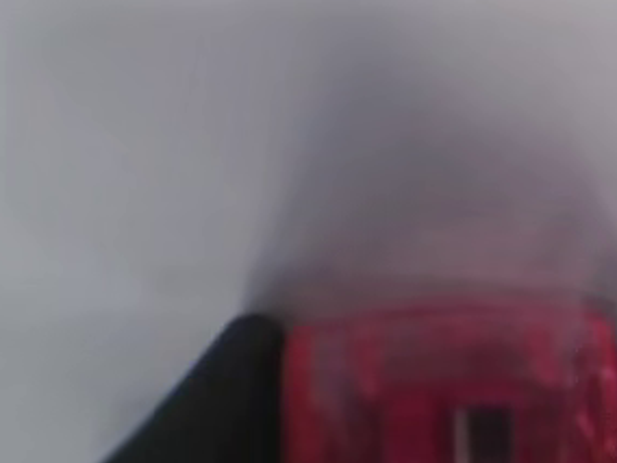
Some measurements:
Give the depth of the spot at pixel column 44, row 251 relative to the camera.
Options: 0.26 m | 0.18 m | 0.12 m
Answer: 0.12 m
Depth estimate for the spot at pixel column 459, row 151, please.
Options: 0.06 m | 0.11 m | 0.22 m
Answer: 0.11 m
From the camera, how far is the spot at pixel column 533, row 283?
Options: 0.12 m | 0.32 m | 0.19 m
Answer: 0.12 m
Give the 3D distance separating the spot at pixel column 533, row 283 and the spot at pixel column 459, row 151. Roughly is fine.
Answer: 0.02 m
